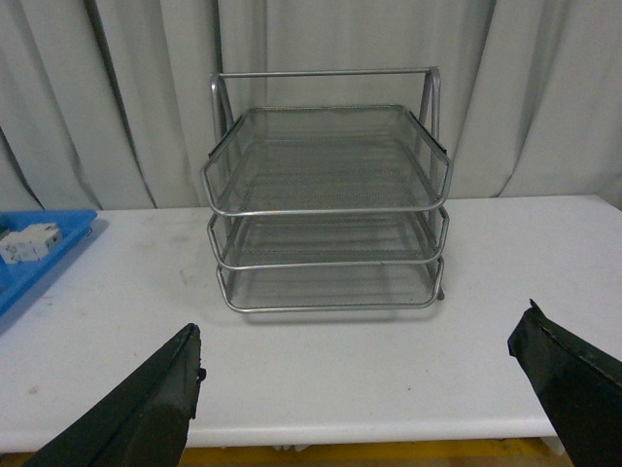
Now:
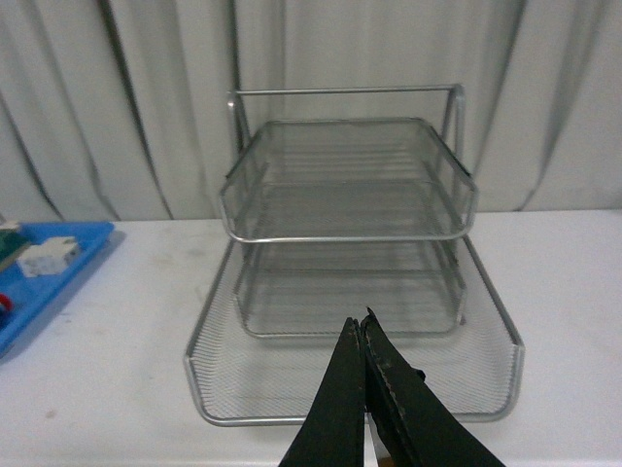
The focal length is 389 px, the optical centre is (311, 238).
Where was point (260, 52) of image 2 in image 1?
[243, 38]
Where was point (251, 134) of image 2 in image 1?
[234, 119]
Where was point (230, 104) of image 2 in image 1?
[213, 87]
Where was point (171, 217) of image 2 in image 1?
[155, 205]
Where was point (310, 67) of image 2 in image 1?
[292, 54]
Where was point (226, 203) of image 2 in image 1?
[209, 179]
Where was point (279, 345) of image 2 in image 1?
[263, 322]
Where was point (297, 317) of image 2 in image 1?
[281, 296]
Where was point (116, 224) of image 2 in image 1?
[98, 212]
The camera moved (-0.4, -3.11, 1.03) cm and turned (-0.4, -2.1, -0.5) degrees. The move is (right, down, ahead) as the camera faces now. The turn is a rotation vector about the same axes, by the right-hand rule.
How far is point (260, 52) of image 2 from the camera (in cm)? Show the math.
Same point in image 1: (243, 38)
Lens distortion: small
Without the rotation = (243, 38) rotated by (0.4, 2.1, 0.5) degrees = (259, 35)
Parallax in y = 35 - 52 = -17 px
Pixels from centre = 35 - 238 = -203 px
Depth = (focal length * move down - pixels from centre * move ahead) / parallax = (389 * (-3.11) - (-203) * 1.03) / (-17) = (-1209.79 - (-209.09)) / (-17) = -1000.7 / (-17) = 58.9 cm
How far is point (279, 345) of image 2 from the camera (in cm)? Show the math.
Same point in image 1: (263, 322)
Lens distortion: small
Without the rotation = (263, 322) rotated by (0.4, 2.1, 0.5) degrees = (277, 318)
Parallax in y = 318 - 345 = -27 px
Pixels from centre = 318 - 238 = 80 px
Depth = (focal length * move down - pixels from centre * move ahead) / parallax = (389 * (-3.11) - 80 * 1.03) / (-27) = (-1209.79 - 82.4) / (-27) = -1292.19 / (-27) = 47.9 cm
